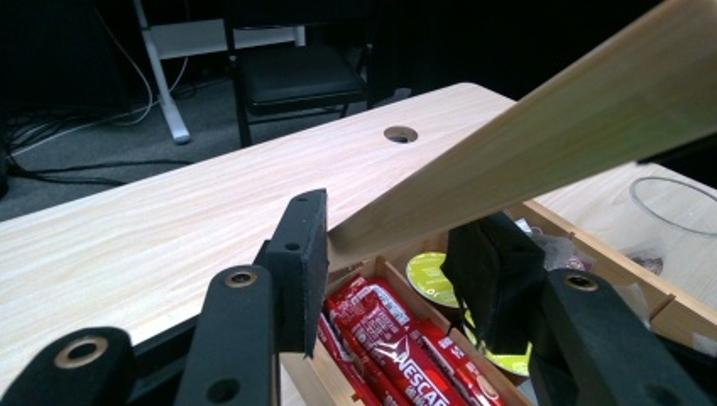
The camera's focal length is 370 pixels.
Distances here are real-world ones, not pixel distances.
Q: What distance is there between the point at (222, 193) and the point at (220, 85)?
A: Roughly 1.98 meters
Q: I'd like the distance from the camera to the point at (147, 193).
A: Roughly 0.41 meters
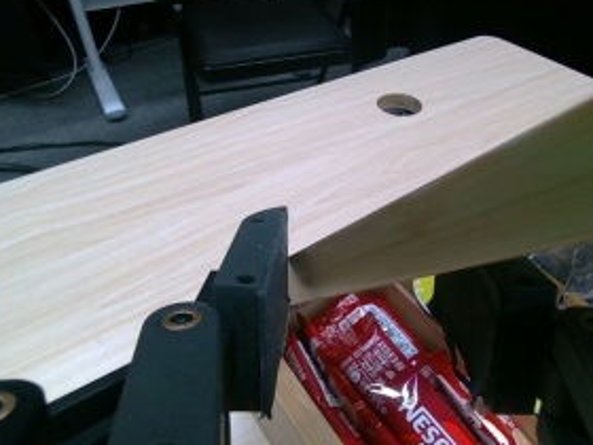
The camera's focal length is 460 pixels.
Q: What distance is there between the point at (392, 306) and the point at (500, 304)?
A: Roughly 0.15 meters
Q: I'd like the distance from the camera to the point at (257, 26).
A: Roughly 1.21 meters
